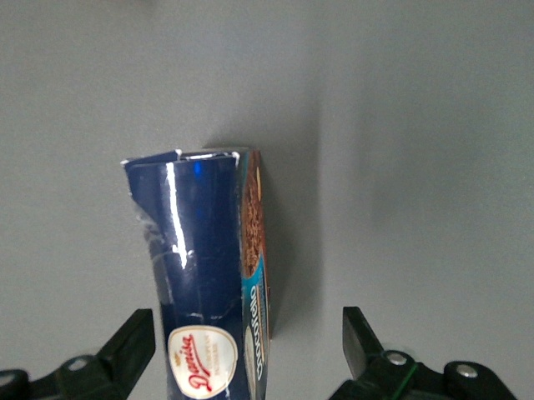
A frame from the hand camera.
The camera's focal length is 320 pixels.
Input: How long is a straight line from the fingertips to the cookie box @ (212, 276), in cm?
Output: 5.1 cm in a straight line.
